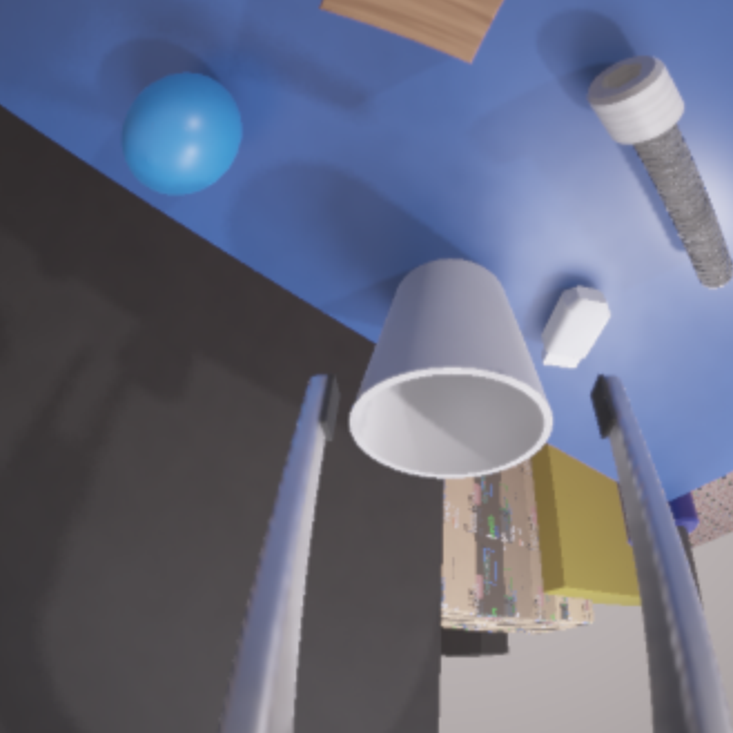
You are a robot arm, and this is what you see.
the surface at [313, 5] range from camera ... 119 mm
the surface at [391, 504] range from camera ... 652 mm
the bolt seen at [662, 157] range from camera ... 118 mm
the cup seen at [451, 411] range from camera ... 212 mm
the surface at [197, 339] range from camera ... 589 mm
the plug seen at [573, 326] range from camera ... 196 mm
